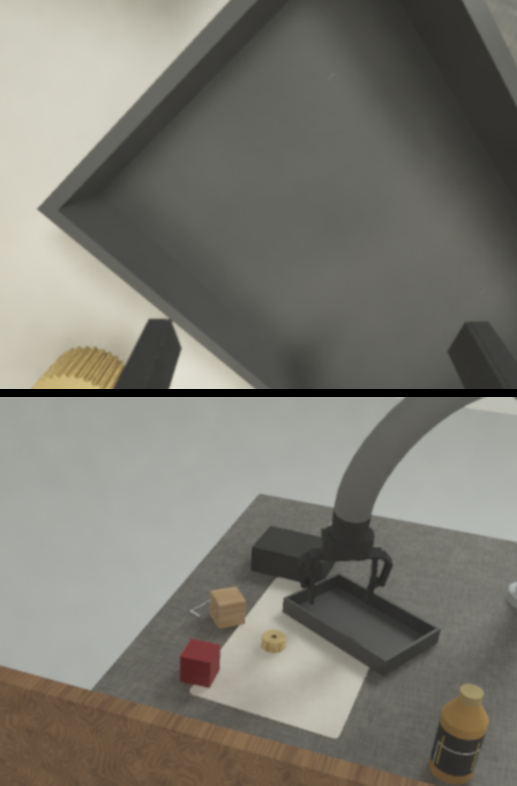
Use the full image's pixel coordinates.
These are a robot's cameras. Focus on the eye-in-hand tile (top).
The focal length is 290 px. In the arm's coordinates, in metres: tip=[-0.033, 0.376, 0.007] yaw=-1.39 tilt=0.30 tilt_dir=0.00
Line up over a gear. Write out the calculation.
Gear: at (78, 382)
Spot straight below the gripper: (299, 266)
Error right in the image ≈ -0.111 m
Error up in the image ≈ -0.053 m
Image right, in the arm's axes = (cos(yaw), sin(yaw)) = (cos(-1.39), sin(-1.39)) = (0.180, -0.984)
Image up, in the arm's axes = (-sin(yaw), cos(yaw)) = (0.984, 0.180)
Move = error right × image right + error up × image up = -0.111 × (0.180, -0.984) + (-0.053) × (0.984, 0.180) = (-0.072, 0.100) m
Goal = tip + move = (-0.033, 0.376) + (-0.072, 0.100) = (-0.105, 0.476) m
Distance to move = √((-0.072)² + 0.100²) = 0.123 m
Already lined up (within 0.02 m)? 0.123 ≥ 0.02, so no
